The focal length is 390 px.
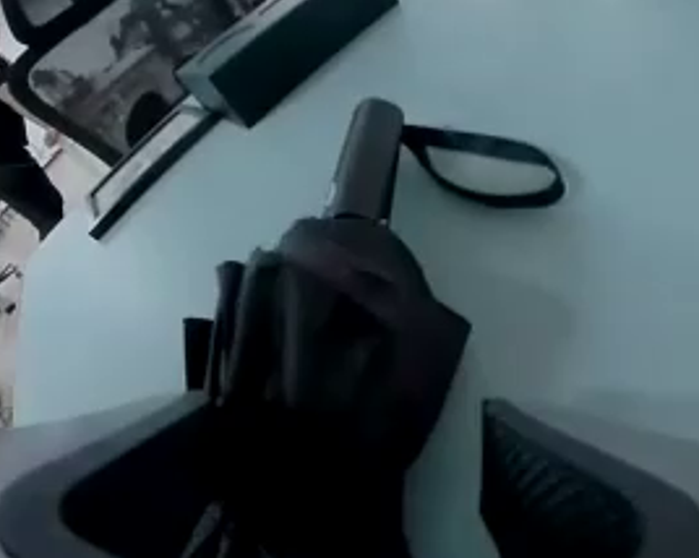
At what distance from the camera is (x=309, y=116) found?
320 mm

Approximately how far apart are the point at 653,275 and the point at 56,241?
661mm

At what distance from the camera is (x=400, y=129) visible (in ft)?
0.639

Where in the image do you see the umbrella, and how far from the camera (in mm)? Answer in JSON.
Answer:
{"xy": [324, 389], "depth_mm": 99}

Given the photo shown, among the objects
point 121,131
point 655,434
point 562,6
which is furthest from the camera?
point 121,131

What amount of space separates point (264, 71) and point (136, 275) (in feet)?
0.738

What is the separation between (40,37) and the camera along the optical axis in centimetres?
58.6

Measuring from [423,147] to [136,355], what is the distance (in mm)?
227

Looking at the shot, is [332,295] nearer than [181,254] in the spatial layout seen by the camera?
Yes

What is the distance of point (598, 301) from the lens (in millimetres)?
129

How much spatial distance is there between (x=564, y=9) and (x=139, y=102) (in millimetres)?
824

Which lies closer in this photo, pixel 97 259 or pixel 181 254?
pixel 181 254

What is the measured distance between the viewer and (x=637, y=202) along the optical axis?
13.8 cm

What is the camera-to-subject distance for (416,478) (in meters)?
0.130

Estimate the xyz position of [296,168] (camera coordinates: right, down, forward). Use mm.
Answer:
(-40, -82, 280)

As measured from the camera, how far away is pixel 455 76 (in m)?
0.248

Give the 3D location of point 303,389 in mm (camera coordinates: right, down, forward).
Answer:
(-11, 28, 98)

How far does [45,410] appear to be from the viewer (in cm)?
26.8
